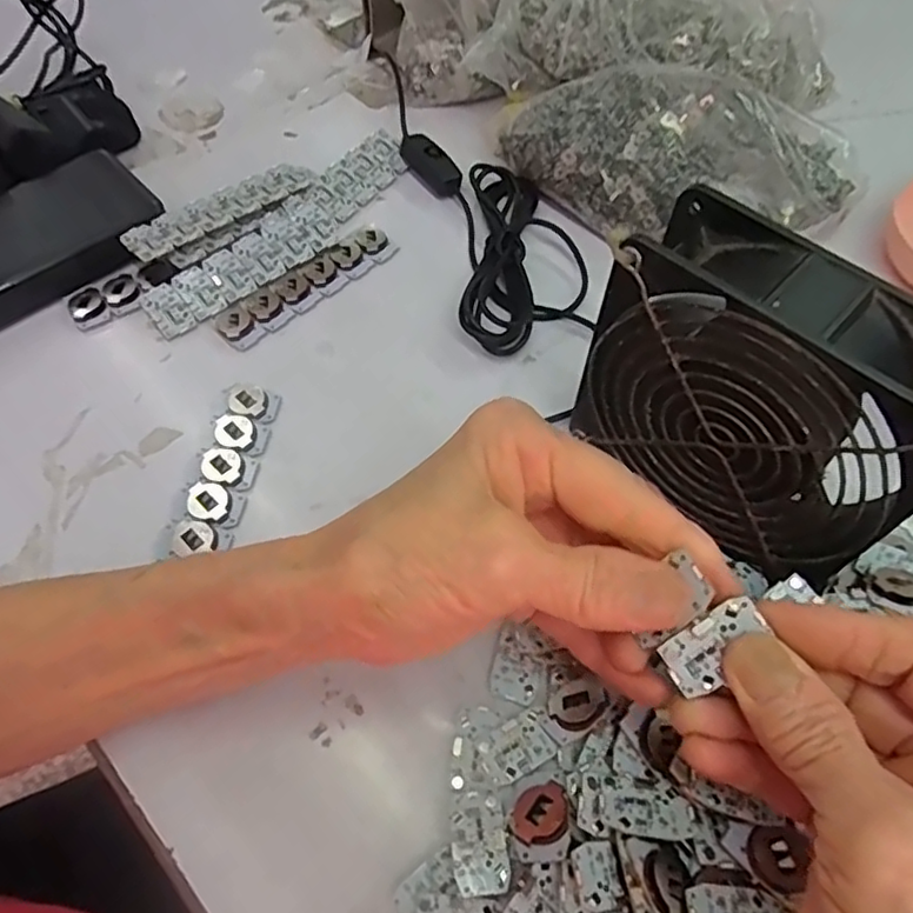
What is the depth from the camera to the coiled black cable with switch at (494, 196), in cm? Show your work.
Opposite edges: (385, 53), (492, 355)
True size across the line of sight ≈ 18.4 cm
Apparent size = √((492 − 385)² + (355 − 53)²) = 320 px
Focal length ≈ 680 px
Distance = focal length × true size ÷ apparent size = 680 × 18.4 ÷ 320 = 39.1 cm
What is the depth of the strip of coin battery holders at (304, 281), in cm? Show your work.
Opposite edges: (222, 339), (386, 235)
True size across the line of sight ≈ 10.3 cm
Apparent size = √((386 − 222)² + (339 − 235)²) = 194 px
Distance = focal length × true size ÷ apparent size = 680 × 10.3 ÷ 194 = 36.1 cm
